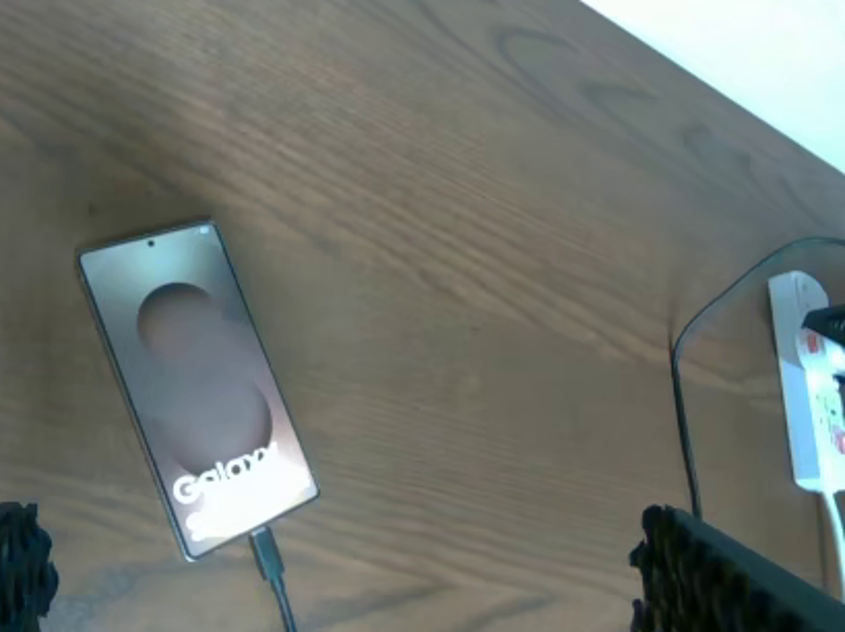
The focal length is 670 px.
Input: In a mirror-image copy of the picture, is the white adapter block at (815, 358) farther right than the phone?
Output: No
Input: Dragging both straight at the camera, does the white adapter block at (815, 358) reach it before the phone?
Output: No
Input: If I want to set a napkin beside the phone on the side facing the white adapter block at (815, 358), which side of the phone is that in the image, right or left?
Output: Right
